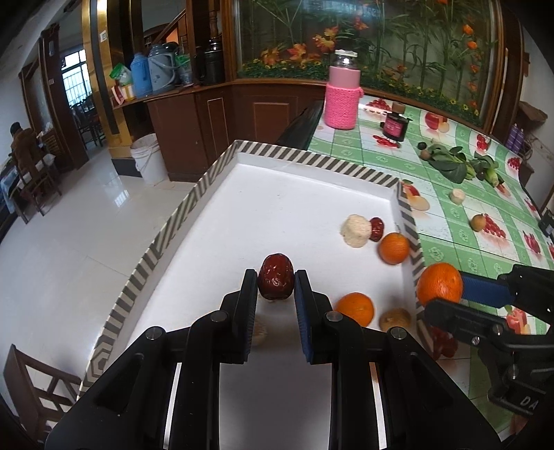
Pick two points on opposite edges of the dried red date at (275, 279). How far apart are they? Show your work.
True span ≈ 2.7 cm
Edges: (275, 253), (275, 300)
Span in the image = 300 - 253 = 47 px
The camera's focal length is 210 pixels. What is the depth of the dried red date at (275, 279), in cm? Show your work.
Distance = focal length · true span / span in the image = 210 · 2.7 / 47 = 12.1 cm
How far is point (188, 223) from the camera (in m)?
0.195
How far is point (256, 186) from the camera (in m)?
0.256
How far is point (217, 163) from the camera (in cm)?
22.6
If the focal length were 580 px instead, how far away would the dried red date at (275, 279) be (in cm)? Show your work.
Distance = focal length · true span / span in the image = 580 · 2.7 / 47 = 33.3 cm
